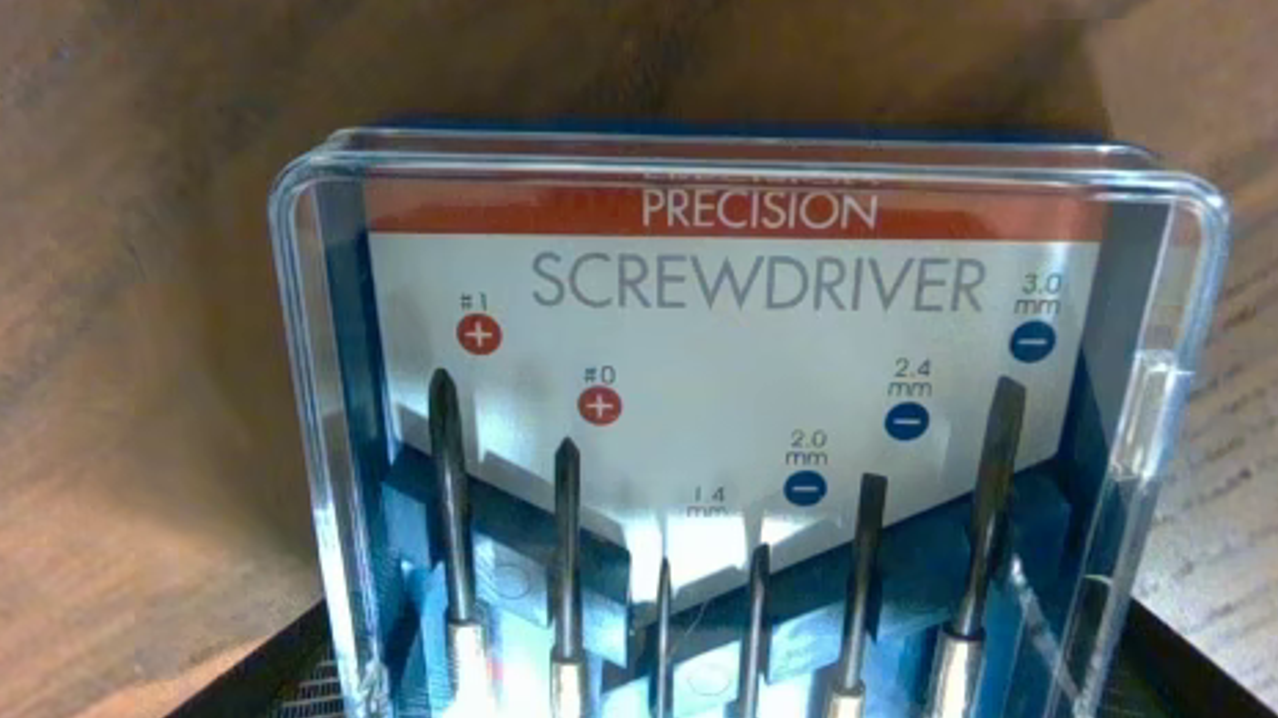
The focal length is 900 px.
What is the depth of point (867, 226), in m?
0.068
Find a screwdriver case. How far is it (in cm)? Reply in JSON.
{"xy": [746, 309], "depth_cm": 7.1}
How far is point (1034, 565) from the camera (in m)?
0.076
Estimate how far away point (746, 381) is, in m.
0.073
